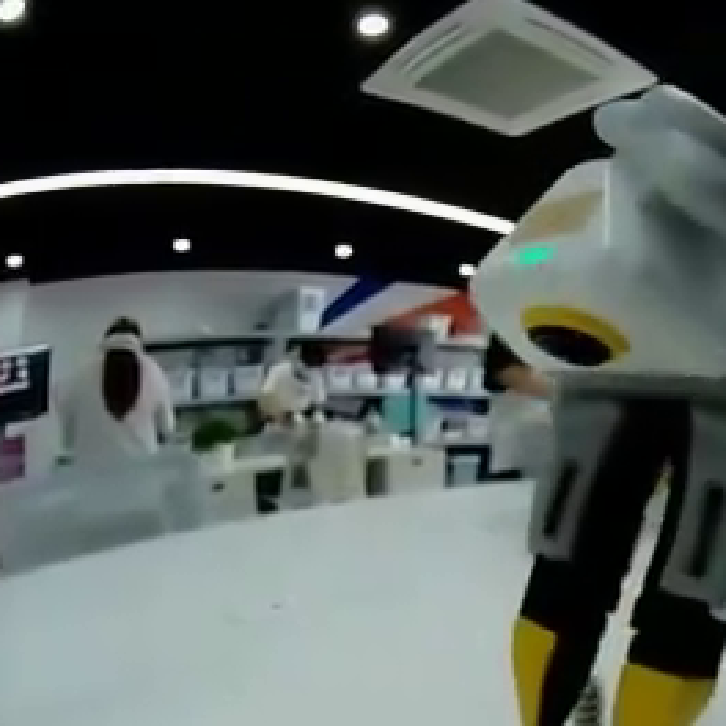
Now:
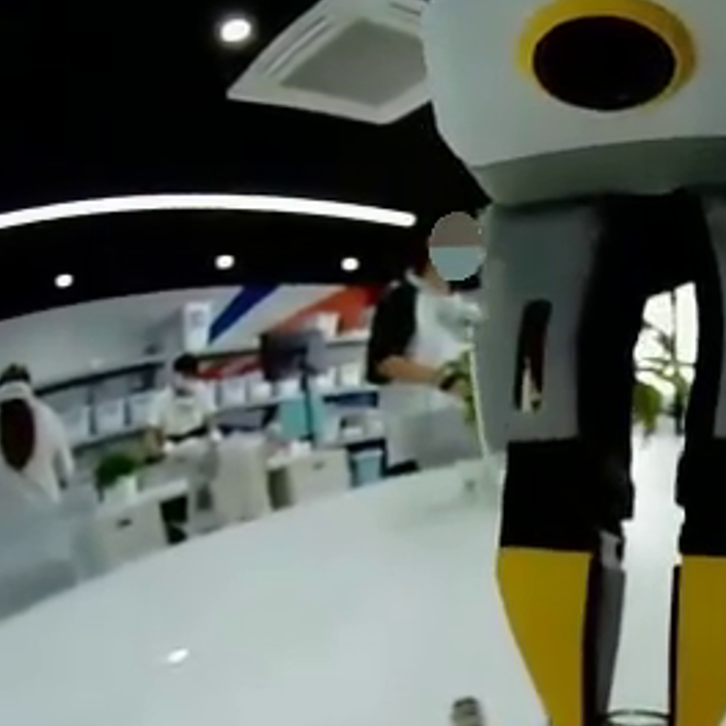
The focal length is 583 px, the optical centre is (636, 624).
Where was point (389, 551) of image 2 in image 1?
[492, 549]
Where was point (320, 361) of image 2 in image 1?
[430, 361]
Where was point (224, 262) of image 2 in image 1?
[343, 251]
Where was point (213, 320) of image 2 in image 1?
[326, 306]
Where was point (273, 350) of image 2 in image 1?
[384, 344]
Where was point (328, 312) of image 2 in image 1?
[441, 314]
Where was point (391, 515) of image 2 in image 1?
[495, 517]
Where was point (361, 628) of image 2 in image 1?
[465, 615]
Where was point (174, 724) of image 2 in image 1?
[269, 673]
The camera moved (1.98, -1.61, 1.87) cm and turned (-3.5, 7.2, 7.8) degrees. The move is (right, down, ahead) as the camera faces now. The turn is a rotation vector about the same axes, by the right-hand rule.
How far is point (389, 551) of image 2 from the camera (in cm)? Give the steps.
In image 1: (492, 549)
Lens distortion: too large to triangulate
Estimated depth ≈ 69.3 cm
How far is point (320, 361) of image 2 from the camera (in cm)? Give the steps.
In image 1: (430, 361)
Lens distortion: too large to triangulate
Estimated depth ≈ 346.8 cm
